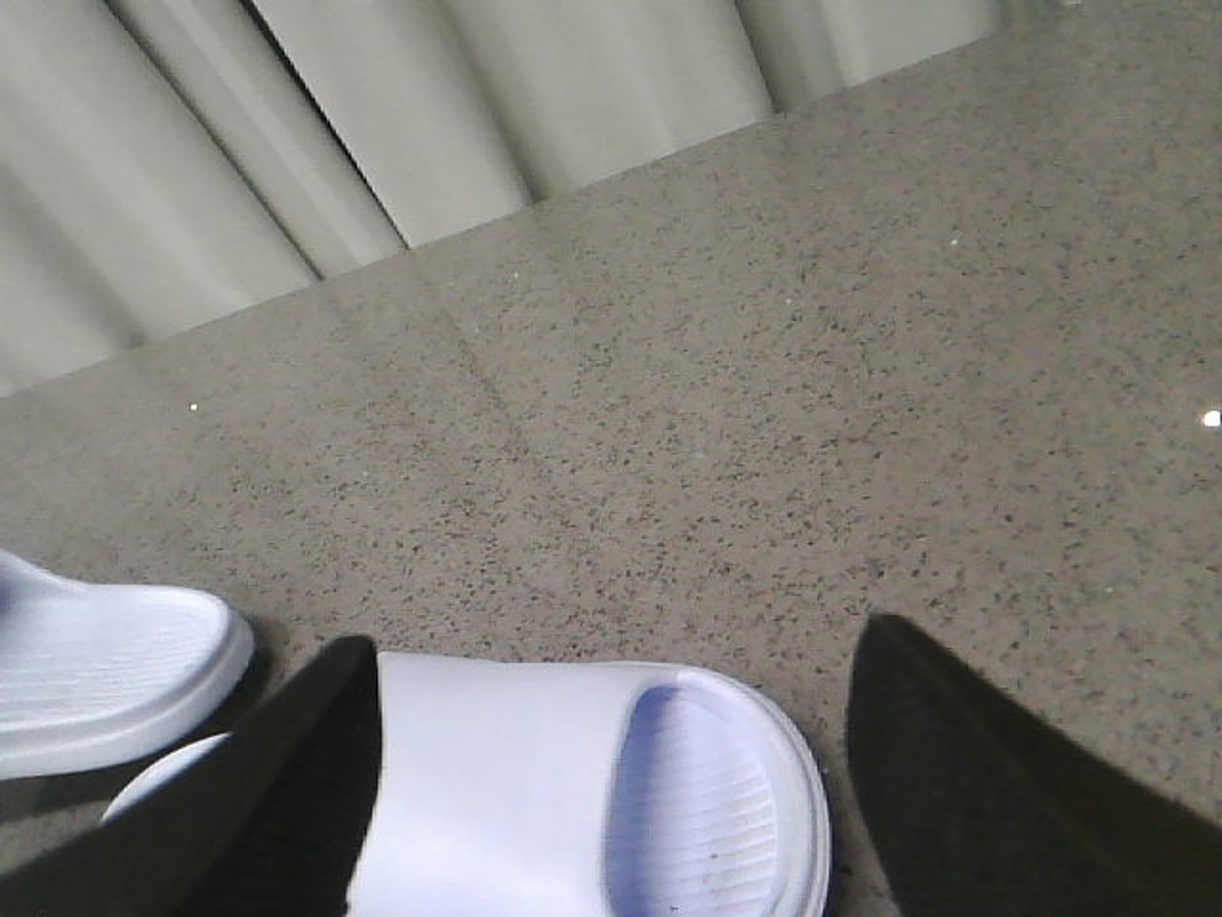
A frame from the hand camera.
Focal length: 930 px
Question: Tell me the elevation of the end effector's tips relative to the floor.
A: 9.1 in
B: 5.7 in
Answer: B

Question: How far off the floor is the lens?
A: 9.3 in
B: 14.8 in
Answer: A

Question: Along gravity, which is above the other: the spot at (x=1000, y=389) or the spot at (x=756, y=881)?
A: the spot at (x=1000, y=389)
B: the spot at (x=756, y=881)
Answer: B

